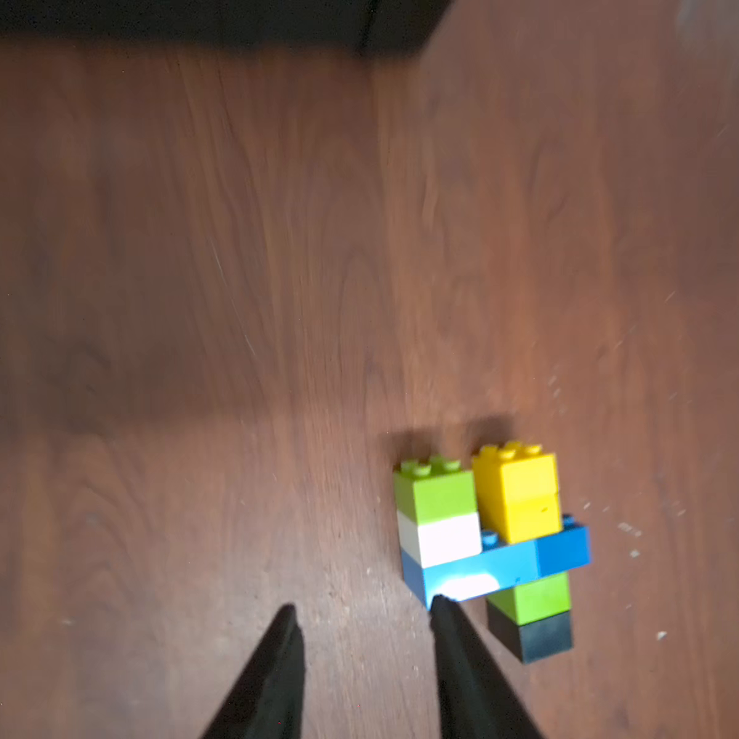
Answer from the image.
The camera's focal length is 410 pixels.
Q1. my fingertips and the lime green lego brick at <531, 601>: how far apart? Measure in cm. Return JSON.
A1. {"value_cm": 14.1}

